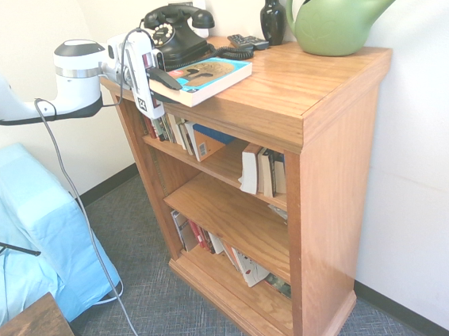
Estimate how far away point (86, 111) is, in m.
0.75
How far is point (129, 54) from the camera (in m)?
0.67
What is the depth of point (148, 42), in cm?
65.2
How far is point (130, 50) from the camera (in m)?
0.66
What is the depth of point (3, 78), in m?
0.57
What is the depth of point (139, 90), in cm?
72.6
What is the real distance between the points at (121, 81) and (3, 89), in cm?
23.4
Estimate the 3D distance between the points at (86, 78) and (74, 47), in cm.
7.1
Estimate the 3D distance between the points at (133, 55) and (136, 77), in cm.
5.8
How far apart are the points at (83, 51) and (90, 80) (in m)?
0.07
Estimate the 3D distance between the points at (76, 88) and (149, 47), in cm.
20.4
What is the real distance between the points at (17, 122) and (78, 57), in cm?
18.7
